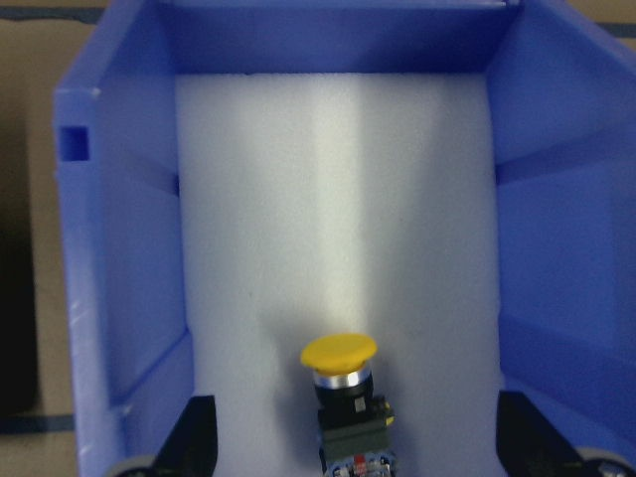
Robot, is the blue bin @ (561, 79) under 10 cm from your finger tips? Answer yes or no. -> no
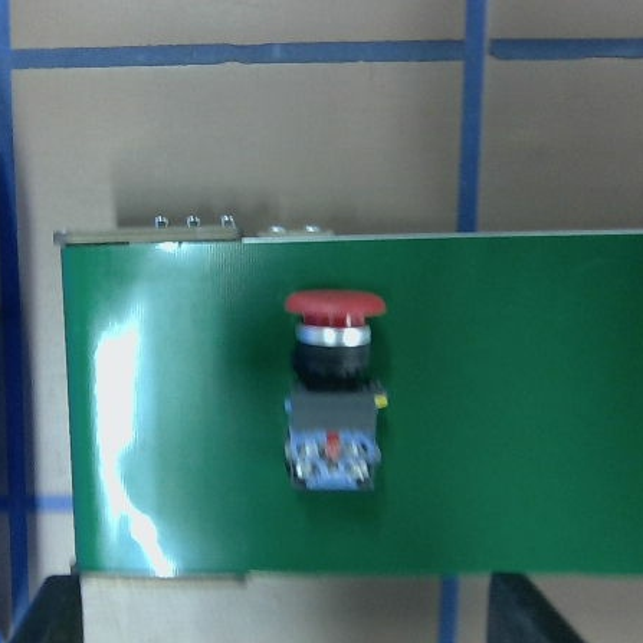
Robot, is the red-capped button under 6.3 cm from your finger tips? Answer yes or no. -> no
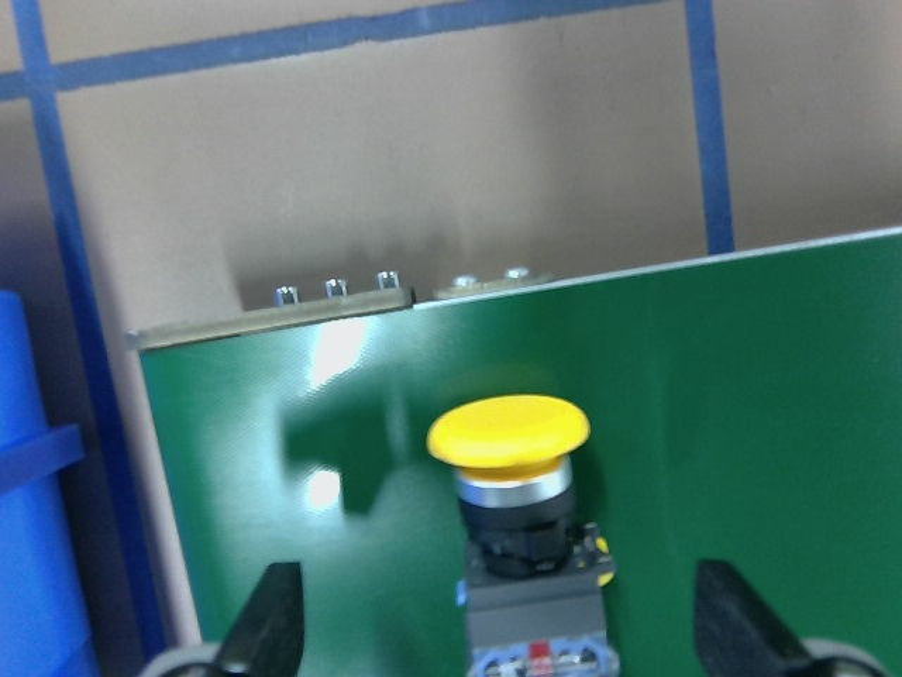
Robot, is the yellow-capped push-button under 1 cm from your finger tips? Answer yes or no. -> no
